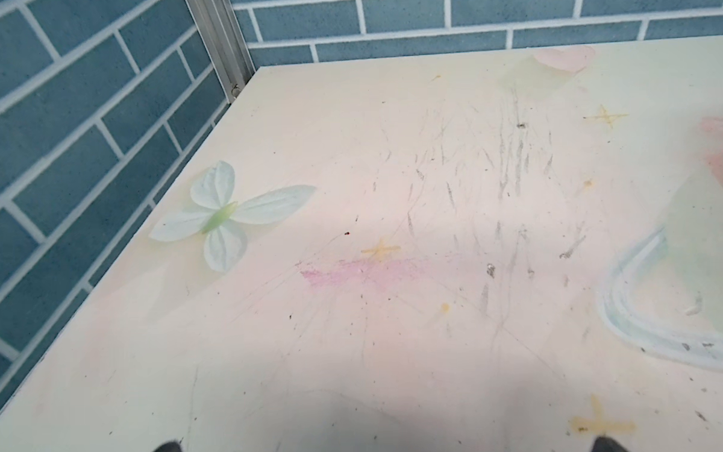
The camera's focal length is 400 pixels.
Prompt: how far behind the surface at [245, 208], depth-wise, is the surface at [403, 32] in millimetres? Number only.
Response: 118

Prompt: Where along the depth axis is the surface at [513, 164], counting from the camera in millimetres? Number only.
Response: 272

Prompt: If I'm looking through this camera, how far away is the surface at [32, 375] in millimetres? Number only.
Response: 231

